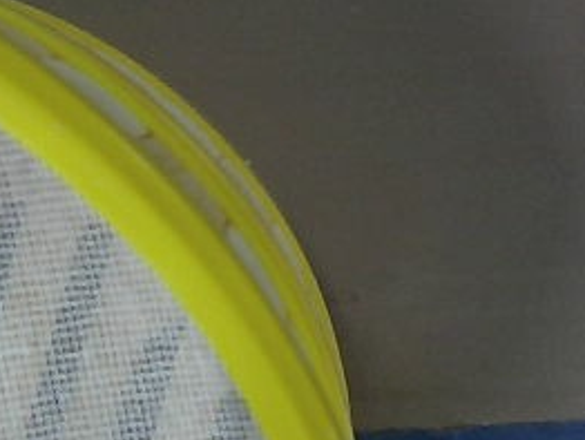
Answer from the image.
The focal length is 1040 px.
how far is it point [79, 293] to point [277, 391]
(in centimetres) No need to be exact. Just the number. 7
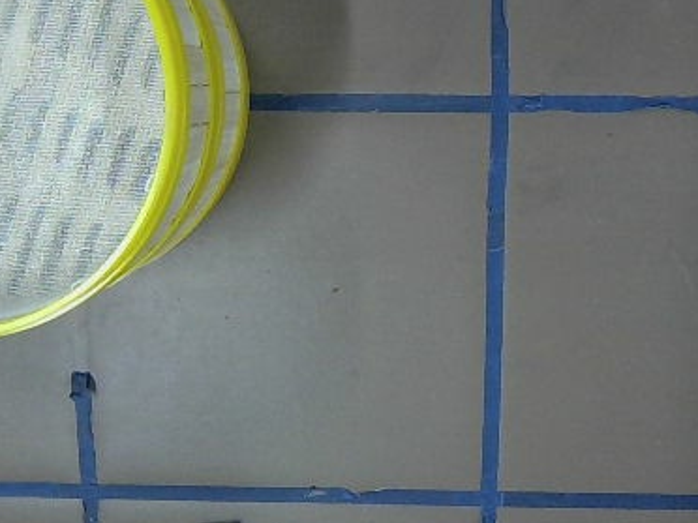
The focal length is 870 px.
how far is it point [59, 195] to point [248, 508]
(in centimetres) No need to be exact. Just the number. 23
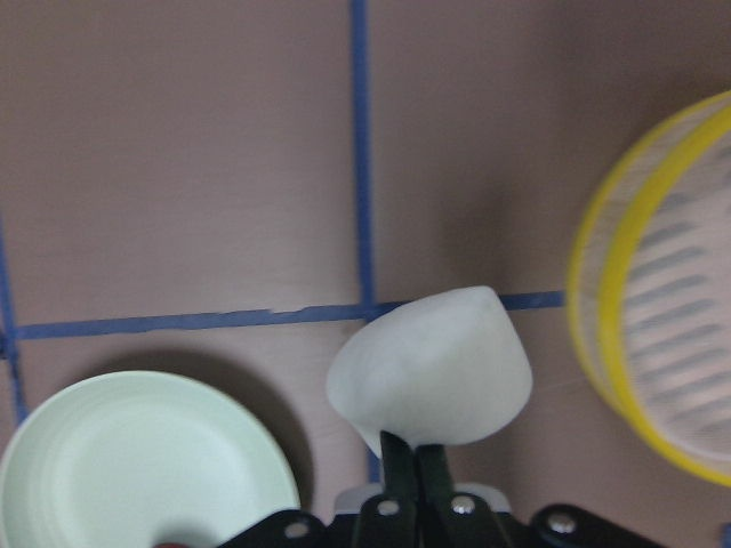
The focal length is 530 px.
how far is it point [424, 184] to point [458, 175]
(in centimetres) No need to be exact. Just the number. 2
